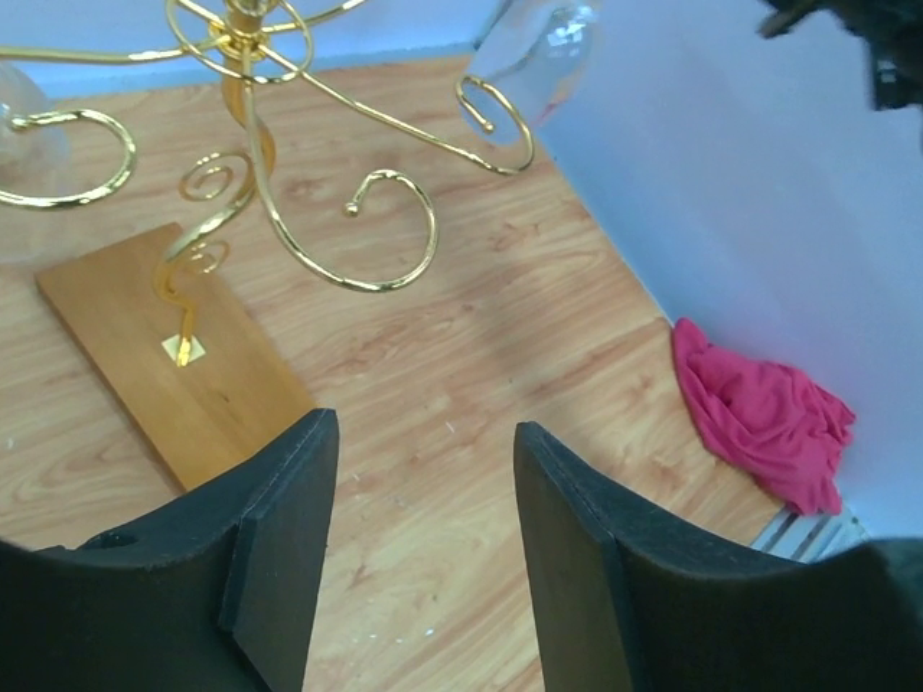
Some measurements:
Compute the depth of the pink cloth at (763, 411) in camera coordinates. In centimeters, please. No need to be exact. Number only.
69
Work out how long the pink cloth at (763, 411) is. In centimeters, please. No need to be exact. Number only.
23
